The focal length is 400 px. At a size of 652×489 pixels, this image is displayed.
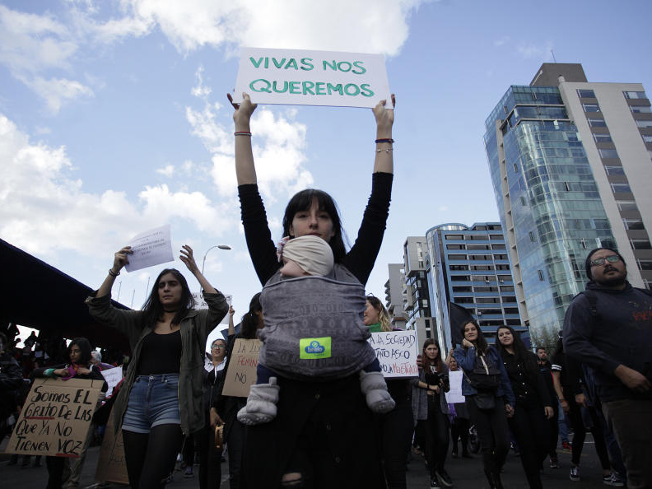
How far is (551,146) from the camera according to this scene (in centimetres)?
6319

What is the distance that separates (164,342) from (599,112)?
266ft

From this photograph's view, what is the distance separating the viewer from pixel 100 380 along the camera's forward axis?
4305 mm

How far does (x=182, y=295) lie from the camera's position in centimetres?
360

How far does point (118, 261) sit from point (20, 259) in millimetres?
6740

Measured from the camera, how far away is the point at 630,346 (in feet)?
9.55

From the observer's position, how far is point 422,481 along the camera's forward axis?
20.5ft

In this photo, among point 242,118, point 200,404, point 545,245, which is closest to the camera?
point 242,118

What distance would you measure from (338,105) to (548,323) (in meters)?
65.6

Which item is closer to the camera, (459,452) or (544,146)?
(459,452)

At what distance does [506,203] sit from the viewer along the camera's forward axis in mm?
70479

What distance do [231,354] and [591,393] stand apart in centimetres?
453

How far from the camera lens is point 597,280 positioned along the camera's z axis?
10.8ft

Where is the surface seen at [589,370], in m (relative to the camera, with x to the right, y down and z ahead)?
(2.25, 1.08, 3.51)

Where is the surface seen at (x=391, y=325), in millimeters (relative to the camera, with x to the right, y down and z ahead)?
(965, 1206, 5985)

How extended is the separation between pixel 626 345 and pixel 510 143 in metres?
73.0

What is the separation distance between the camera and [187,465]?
784 centimetres

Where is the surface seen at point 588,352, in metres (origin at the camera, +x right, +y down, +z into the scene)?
(1.89, 0.78, 2.95)

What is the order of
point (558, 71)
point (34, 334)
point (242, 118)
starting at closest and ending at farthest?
point (242, 118)
point (34, 334)
point (558, 71)

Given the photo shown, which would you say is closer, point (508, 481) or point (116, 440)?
point (116, 440)

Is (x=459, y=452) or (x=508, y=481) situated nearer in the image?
(x=508, y=481)

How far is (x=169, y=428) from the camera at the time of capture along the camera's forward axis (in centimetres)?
282

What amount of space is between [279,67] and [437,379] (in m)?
5.97
